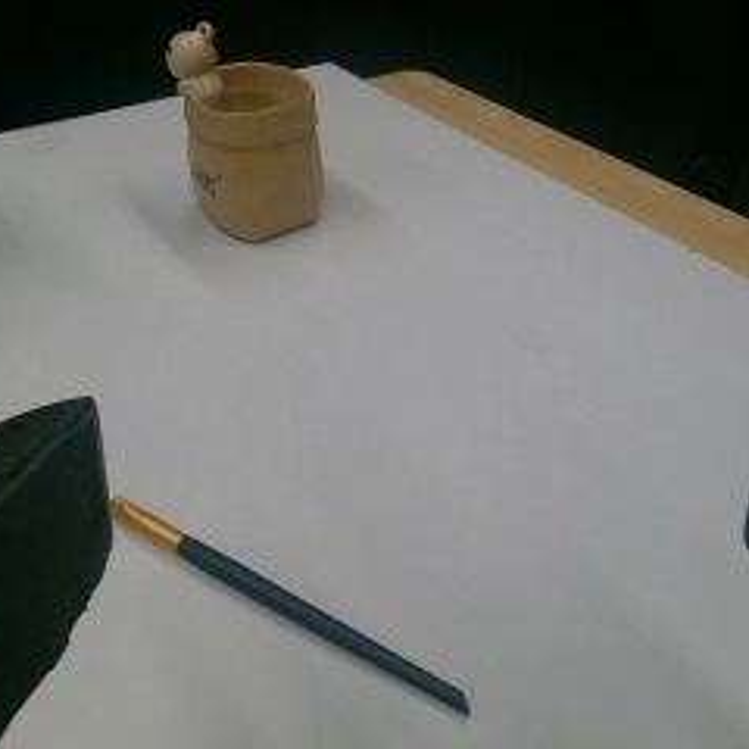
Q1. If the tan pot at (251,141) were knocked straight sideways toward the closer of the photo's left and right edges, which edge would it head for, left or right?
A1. left

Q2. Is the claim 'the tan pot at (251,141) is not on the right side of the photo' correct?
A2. yes

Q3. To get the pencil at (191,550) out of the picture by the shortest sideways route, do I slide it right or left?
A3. left

